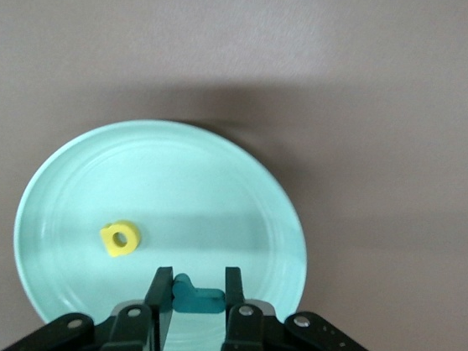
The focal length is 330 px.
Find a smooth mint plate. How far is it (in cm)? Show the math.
Pixel: (209, 211)
Endpoints: (15, 224), (297, 217)
Apparent span = √((297 - 15)² + (224 - 217)²) = 282 px
True span ≈ 18.4 cm
Distance from the camera = focal length · true span / apparent span = 330 · 18.4 / 282 = 21.5 cm
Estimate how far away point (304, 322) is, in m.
0.107
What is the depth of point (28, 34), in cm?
20.8
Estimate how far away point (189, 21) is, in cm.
20.0
